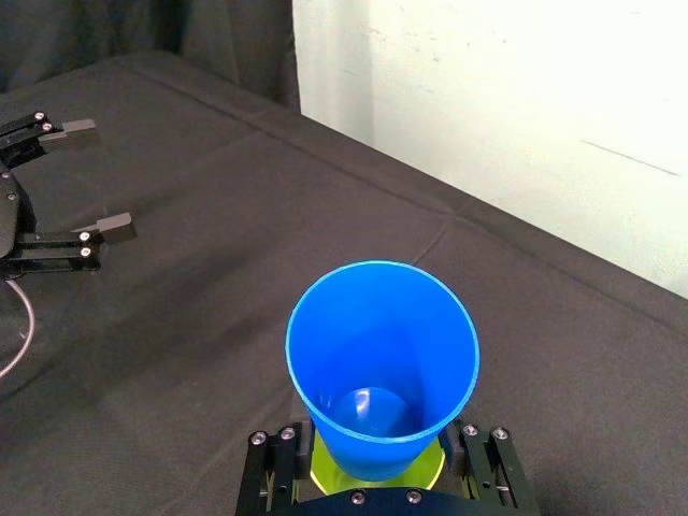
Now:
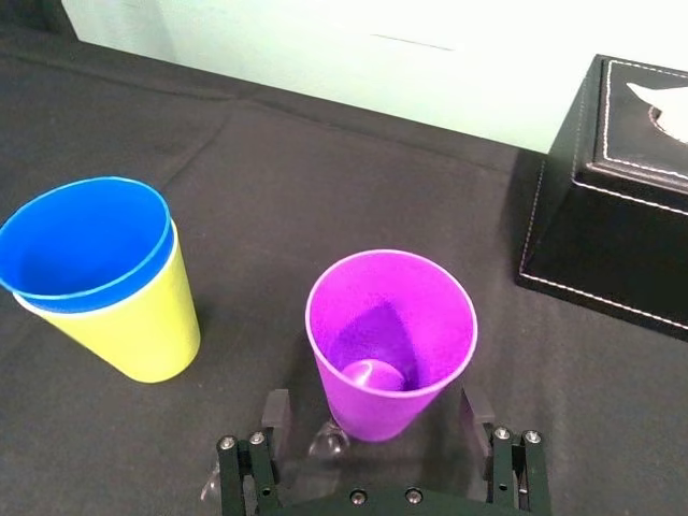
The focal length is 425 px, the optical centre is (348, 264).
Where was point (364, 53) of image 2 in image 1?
[567, 160]
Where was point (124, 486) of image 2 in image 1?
out of view
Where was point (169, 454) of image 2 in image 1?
out of view
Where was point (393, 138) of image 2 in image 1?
[614, 295]
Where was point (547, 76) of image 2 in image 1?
out of view
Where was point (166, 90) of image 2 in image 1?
[386, 188]
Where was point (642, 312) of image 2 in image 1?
out of view
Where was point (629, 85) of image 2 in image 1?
out of view
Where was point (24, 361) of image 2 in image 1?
hidden
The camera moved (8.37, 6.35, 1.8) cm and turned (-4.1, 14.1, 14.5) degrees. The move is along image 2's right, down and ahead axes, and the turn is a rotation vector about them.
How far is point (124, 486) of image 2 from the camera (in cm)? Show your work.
Same point in image 1: out of view, so can't triangulate
Estimated depth ≈ 19.1 cm
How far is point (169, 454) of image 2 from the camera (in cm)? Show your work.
Same point in image 1: out of view, so can't triangulate
Estimated depth ≈ 20.0 cm
